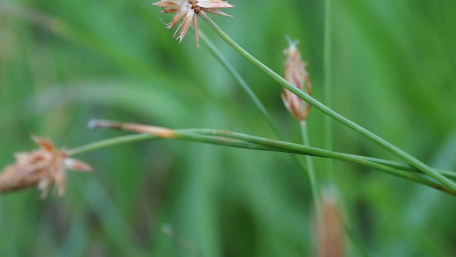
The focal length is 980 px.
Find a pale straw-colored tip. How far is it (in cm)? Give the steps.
Pixel: (131, 128)
Opposite edges: (88, 122), (174, 133)
Apparent span = sqrt((174 - 88)^2 + (133 - 122)^2) = 87 px
Actual span: about 1.1 cm
Distance = focal length * actual span / apparent span = 980 * 1.1 / 87 = 12.4 cm
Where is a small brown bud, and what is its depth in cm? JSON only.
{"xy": [328, 235], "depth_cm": 11.7}
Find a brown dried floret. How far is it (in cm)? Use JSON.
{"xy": [36, 170], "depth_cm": 12.7}
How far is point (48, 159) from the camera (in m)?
0.128
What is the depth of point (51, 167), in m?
0.128
